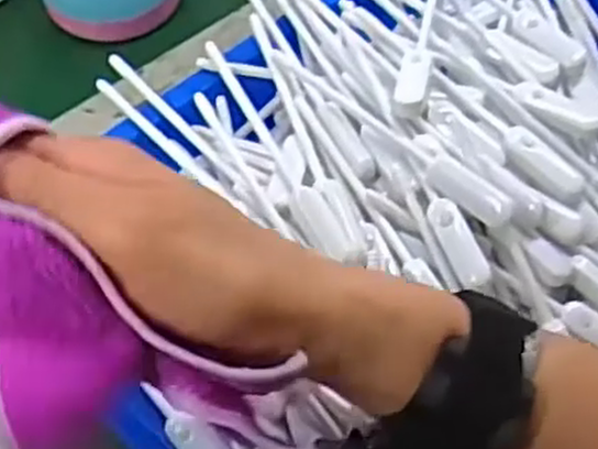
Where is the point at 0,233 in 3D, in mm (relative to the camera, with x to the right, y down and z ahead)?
(-86, 3, 248)

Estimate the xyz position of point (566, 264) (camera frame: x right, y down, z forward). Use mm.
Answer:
(120, 18, 375)

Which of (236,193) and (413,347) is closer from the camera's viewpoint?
(413,347)

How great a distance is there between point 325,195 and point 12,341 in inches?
6.85

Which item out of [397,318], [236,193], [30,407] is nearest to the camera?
[30,407]

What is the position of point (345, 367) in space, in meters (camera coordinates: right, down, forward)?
(0.016, 0.047, 0.278)

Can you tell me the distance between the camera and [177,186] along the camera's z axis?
0.269 metres

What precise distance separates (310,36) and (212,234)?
0.209 meters

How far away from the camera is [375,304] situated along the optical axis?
0.271 meters

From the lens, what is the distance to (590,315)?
36.1 cm

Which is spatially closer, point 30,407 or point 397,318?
point 30,407

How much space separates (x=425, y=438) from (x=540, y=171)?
160mm

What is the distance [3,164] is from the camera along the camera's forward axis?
0.263 metres

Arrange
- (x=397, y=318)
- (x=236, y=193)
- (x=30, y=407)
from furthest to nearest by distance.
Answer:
(x=236, y=193)
(x=397, y=318)
(x=30, y=407)

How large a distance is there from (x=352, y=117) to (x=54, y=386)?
209mm

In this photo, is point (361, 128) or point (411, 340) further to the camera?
point (361, 128)

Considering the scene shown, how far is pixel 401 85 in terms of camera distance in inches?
15.49

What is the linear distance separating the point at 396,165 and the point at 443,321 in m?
0.123

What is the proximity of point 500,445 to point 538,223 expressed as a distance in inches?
4.97

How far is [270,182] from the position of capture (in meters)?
0.393

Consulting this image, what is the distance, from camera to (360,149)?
0.399 m

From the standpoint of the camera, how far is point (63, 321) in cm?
25.8

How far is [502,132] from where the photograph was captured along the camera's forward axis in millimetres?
401
